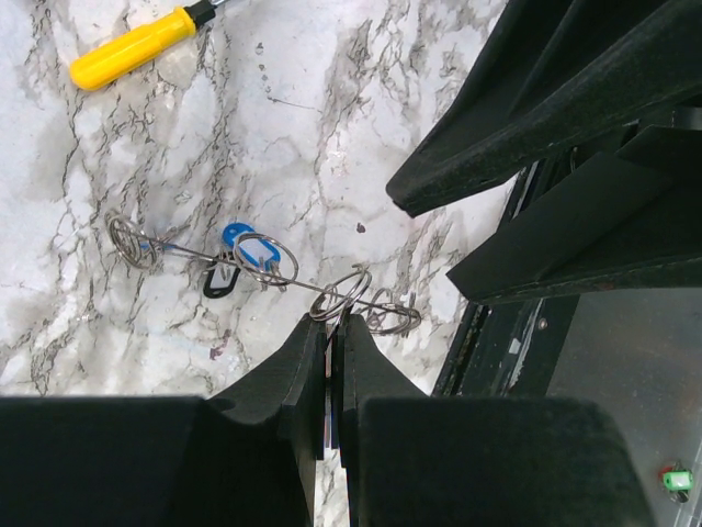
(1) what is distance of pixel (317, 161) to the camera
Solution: 341 millimetres
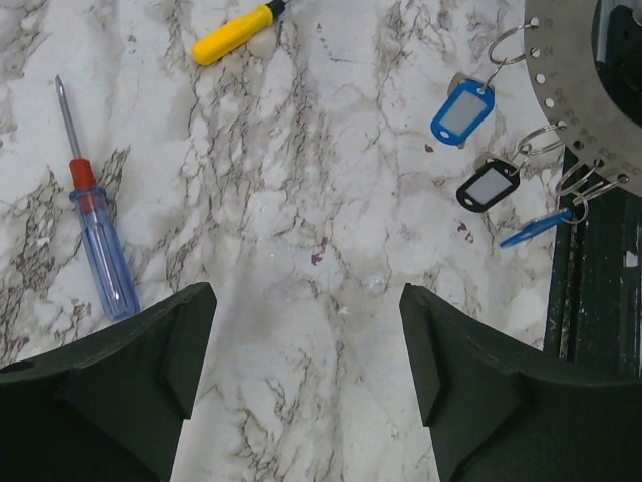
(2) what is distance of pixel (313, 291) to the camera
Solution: 305 millimetres
